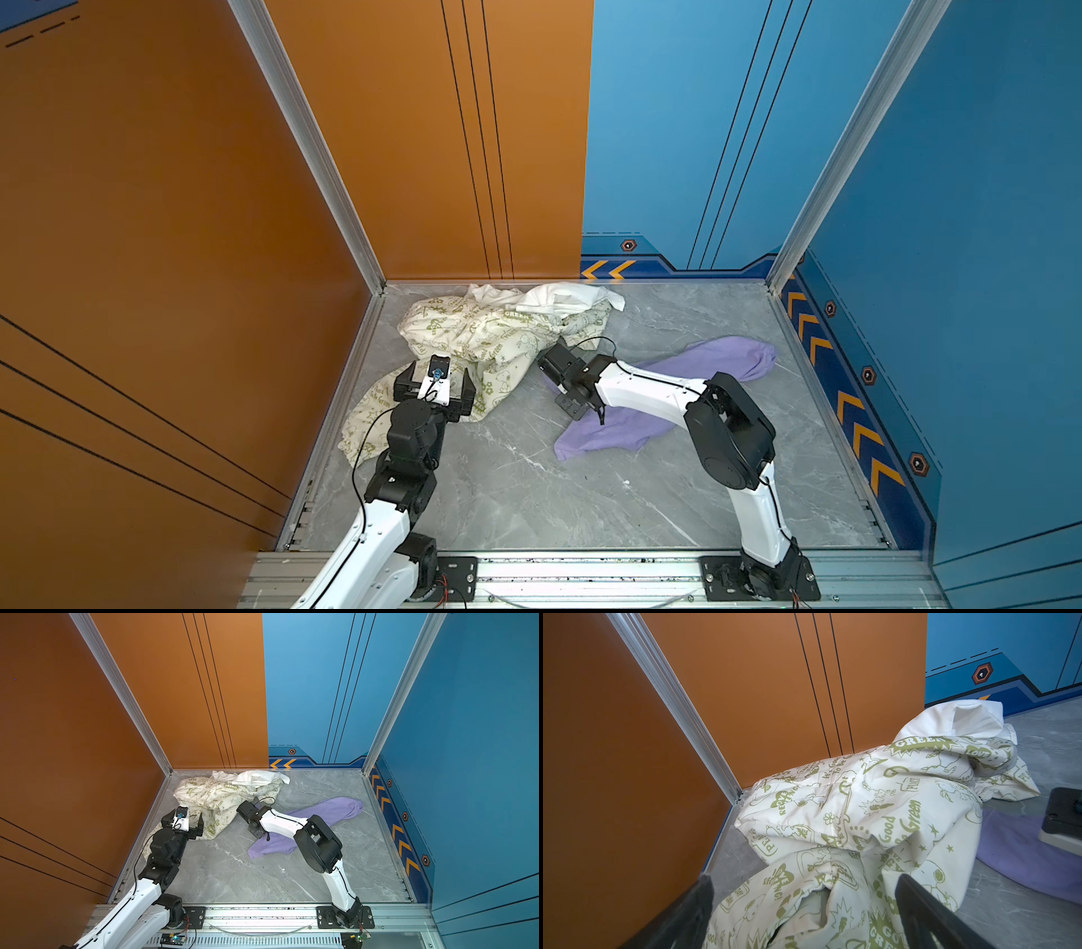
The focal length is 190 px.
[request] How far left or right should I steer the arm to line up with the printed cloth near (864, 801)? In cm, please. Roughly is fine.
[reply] 7 cm to the right.
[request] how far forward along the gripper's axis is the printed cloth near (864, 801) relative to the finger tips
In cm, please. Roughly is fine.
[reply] About 13 cm.
